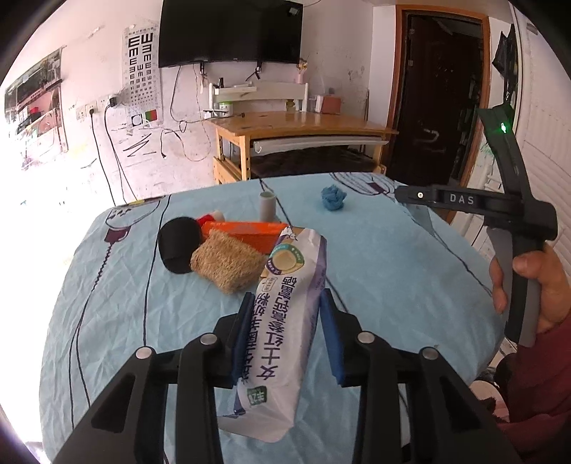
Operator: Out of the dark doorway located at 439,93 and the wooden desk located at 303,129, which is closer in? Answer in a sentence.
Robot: Between the dark doorway located at 439,93 and the wooden desk located at 303,129, the one closer to the camera is the wooden desk.
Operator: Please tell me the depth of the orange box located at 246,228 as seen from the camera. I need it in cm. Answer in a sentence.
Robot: The orange box located at 246,228 appears at a camera distance of 22.2 centimeters.
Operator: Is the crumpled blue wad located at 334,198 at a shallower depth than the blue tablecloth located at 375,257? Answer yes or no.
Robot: No.
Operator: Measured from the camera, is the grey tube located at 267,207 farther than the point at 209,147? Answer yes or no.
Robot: No.
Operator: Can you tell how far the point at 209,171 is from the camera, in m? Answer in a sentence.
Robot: The z-distance from the camera to the point at 209,171 is 1.436 meters.
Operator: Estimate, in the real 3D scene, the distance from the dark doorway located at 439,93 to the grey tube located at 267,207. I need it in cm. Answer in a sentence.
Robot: A string stretched from the dark doorway located at 439,93 to the grey tube located at 267,207 would measure 236.6 centimeters.
